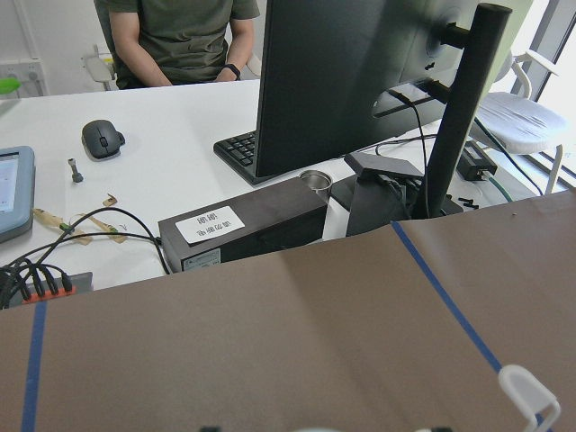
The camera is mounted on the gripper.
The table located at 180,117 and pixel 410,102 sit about 20.4 in from each other.
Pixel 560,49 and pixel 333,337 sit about 93.4 in from each other.
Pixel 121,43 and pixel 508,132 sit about 56.5 in from each other.
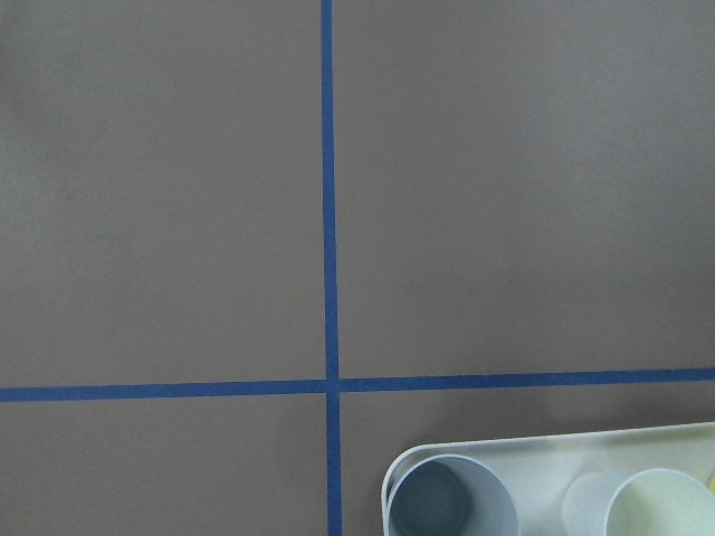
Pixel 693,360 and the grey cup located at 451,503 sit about 8.8 in from each other.
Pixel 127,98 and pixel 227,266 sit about 7.0 in from each other.
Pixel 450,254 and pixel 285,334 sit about 5.8 in from each other.
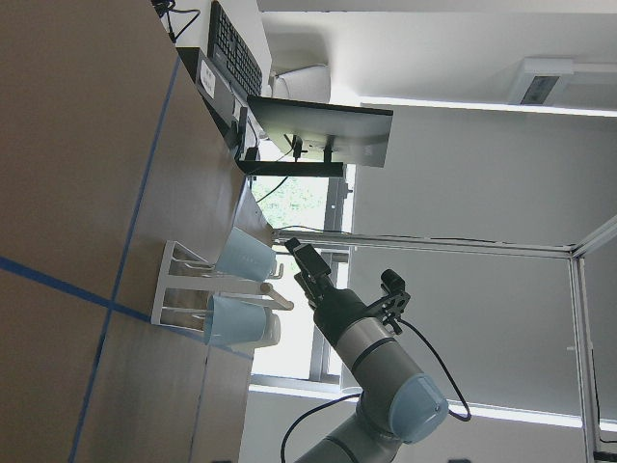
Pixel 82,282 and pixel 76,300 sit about 0.9 in from each other.
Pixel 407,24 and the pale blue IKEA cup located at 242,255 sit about 75.7 in from each other.
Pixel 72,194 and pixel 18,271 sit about 4.1 in from each other.
